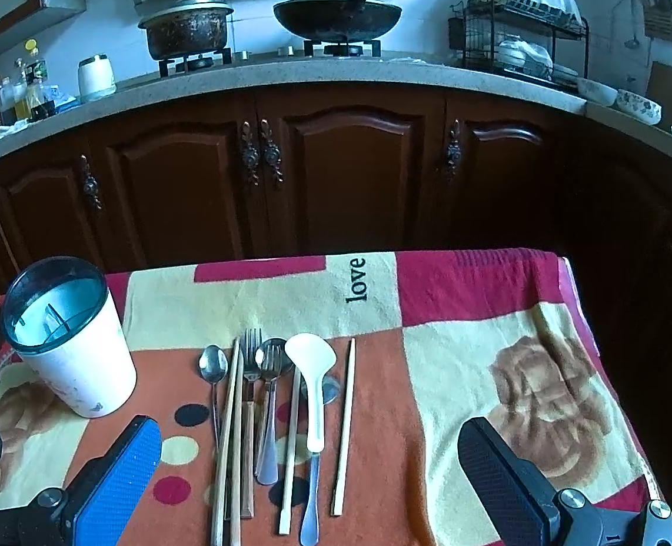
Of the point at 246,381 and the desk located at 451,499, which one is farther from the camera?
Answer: point at 246,381
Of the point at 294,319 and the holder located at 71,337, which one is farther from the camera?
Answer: point at 294,319
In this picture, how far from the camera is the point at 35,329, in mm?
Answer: 279
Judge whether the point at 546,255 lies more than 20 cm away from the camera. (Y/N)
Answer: Y
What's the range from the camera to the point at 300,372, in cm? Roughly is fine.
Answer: 36
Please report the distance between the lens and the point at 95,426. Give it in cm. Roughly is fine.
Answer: 29
